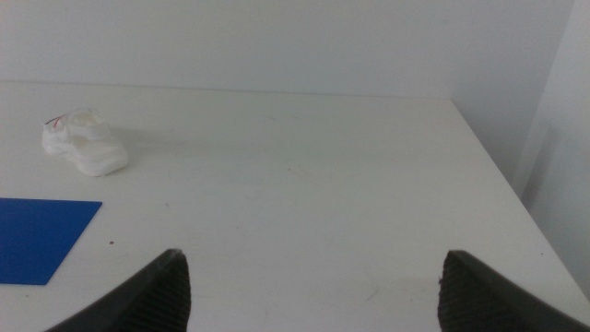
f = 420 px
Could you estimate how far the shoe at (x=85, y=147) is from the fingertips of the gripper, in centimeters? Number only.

39.5

